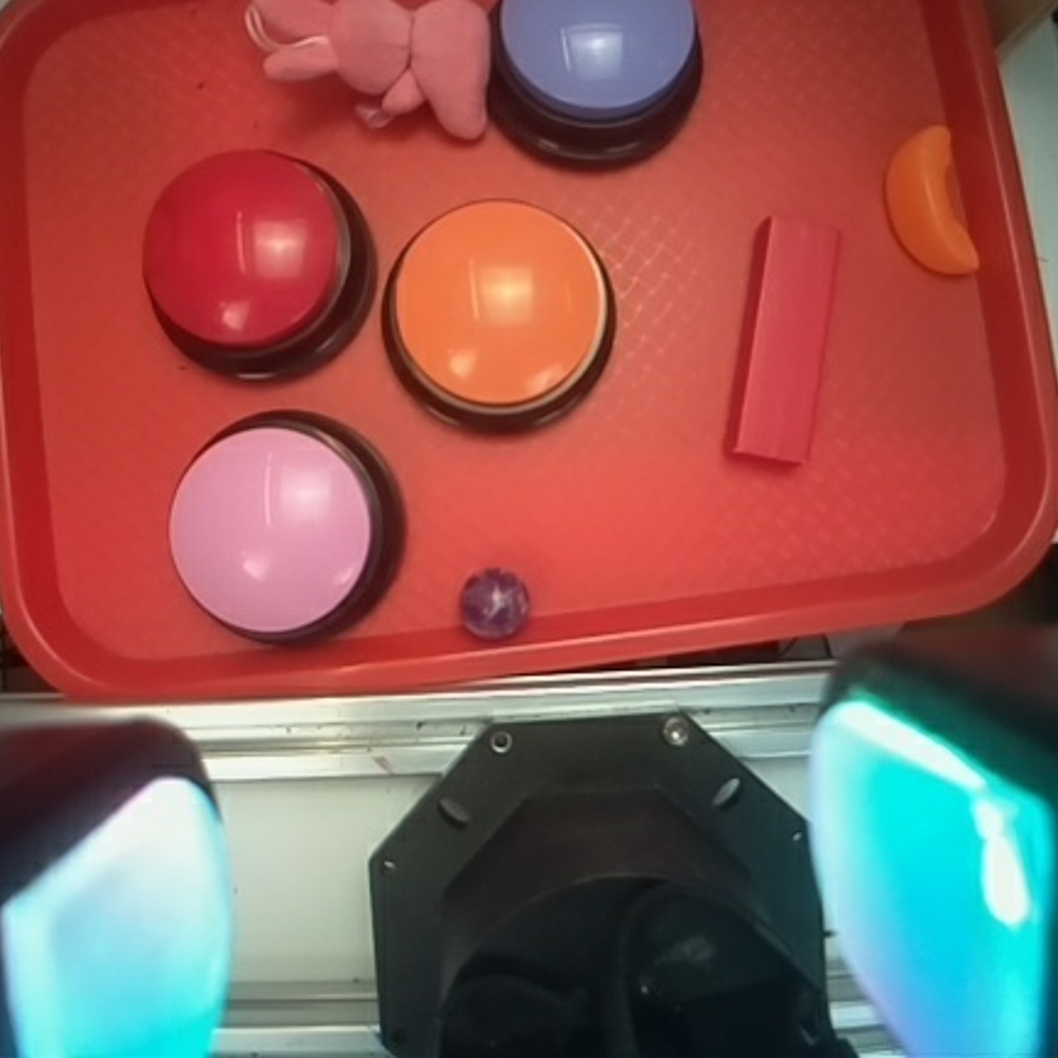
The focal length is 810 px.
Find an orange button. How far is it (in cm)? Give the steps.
Pixel: (500, 309)
Edges: (388, 311), (611, 311)
Apparent size = 611 - 388 = 223 px
Actual size ≈ 7.8 cm
Distance = focal length * actual size / apparent size = 810 * 7.8 / 223 = 28.3 cm
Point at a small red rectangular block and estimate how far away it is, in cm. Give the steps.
Pixel: (789, 341)
Edges: (770, 459), (803, 223)
Apparent size = sqrt((803 - 770)^2 + (459 - 223)^2) = 238 px
Actual size ≈ 8.8 cm
Distance = focal length * actual size / apparent size = 810 * 8.8 / 238 = 29.9 cm
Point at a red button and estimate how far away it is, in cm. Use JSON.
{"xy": [253, 248], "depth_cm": 28.1}
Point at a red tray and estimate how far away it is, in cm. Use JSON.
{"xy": [74, 155], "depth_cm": 31.6}
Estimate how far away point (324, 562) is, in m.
0.275
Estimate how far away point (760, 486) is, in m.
0.305
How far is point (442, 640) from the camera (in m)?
0.300
